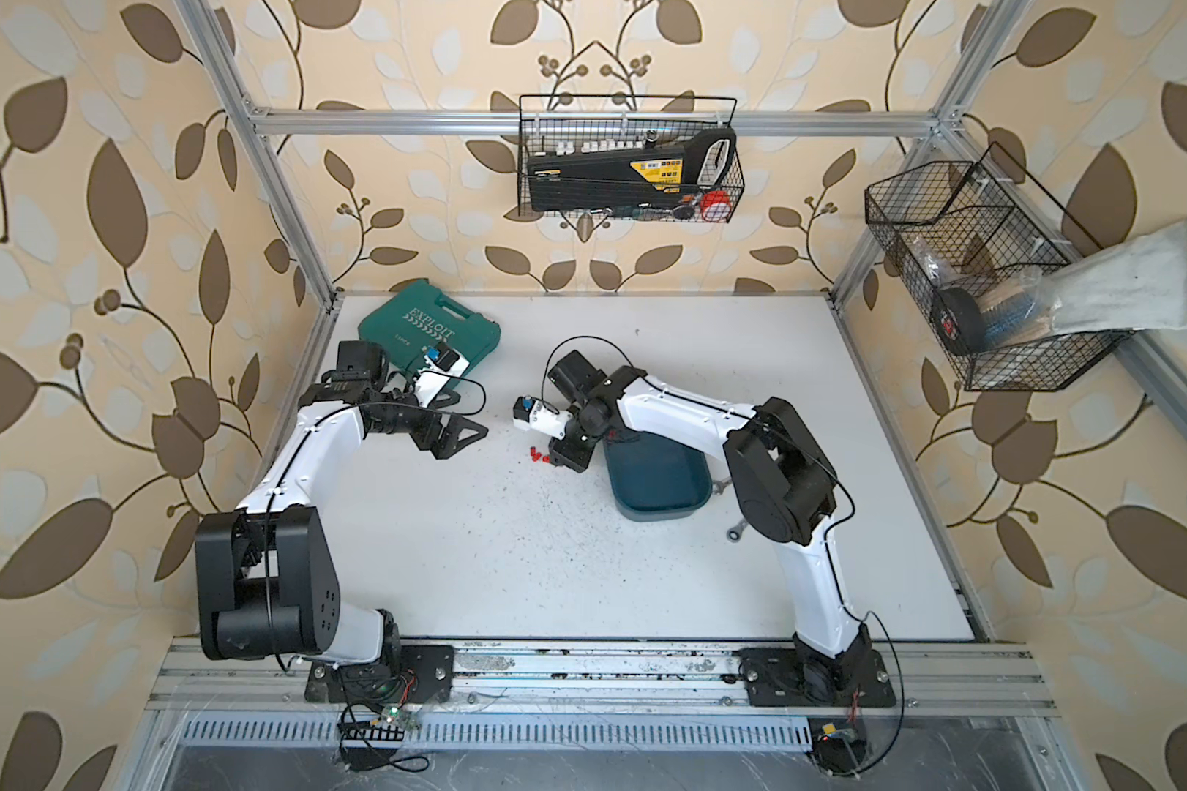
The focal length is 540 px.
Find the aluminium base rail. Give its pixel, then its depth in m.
(497, 677), 0.767 m
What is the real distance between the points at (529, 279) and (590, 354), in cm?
47.2
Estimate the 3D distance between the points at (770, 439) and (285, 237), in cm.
99.7
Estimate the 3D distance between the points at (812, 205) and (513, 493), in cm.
81.5
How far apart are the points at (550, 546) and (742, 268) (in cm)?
74.0
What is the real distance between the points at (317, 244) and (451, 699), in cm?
90.7
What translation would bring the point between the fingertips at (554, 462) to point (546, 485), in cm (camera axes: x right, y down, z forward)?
-1.4, 4.0, -0.6
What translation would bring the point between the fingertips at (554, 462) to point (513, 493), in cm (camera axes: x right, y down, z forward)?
-7.1, 5.2, -1.1
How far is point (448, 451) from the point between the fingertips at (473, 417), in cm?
10.2
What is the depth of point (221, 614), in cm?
43.7
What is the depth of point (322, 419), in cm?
57.7
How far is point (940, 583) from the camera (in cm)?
84.4
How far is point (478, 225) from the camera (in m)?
1.122
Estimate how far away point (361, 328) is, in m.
1.108
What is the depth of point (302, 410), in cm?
60.0
